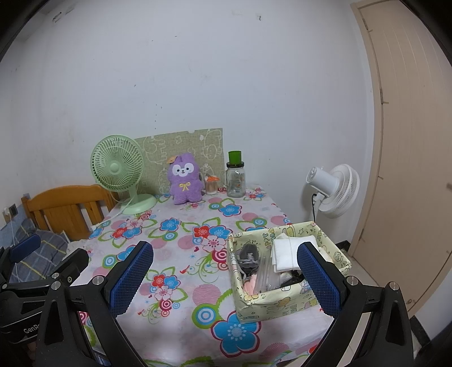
**If the gripper picked up the purple plush toy at pixel (184, 170), would it bring it closer to the camera or farther from the camera to place it at the yellow patterned fabric box at pixel (278, 302)?**
Closer.

**Direction check: does moving the yellow patterned fabric box at pixel (278, 302) to the green desk fan at pixel (116, 157) mean going left or right in the image?**
Left.

**Consider the purple plush toy at pixel (184, 170). Is the yellow patterned fabric box at pixel (278, 302) to its right or its left in the image?**
Right.

**in the image, relative to the green desk fan at pixel (116, 157), is the white floor fan at pixel (336, 187) left or right?**
Right.

**If the green desk fan at pixel (116, 157) were pushed to the yellow patterned fabric box at pixel (278, 302), would it move closer to the viewer or farther from the viewer?**
Closer.

**Can you tell whether the yellow patterned fabric box at pixel (278, 302) is farther from the camera or closer to it than the white floor fan at pixel (336, 187)?**
Closer.

